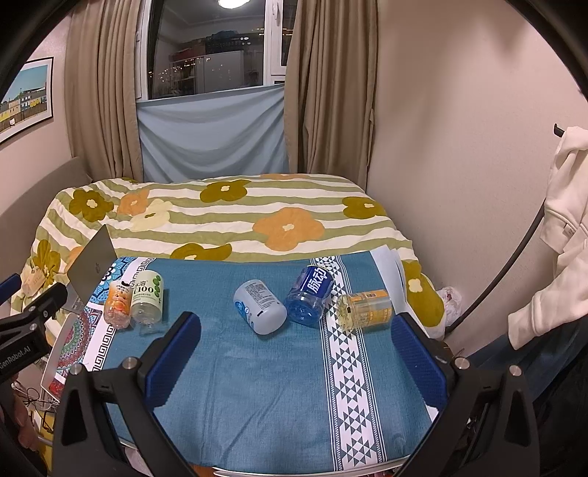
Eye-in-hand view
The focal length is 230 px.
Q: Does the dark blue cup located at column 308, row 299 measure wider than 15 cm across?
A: no
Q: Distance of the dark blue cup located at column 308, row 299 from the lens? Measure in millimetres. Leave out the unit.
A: 344
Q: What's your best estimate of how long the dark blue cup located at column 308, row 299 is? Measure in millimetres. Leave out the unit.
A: 105
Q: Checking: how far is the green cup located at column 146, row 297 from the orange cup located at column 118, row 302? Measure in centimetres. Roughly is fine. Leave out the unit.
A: 7
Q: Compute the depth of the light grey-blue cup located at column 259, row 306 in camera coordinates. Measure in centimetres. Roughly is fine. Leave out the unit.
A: 33
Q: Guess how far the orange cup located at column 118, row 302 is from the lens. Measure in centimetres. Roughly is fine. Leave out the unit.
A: 32
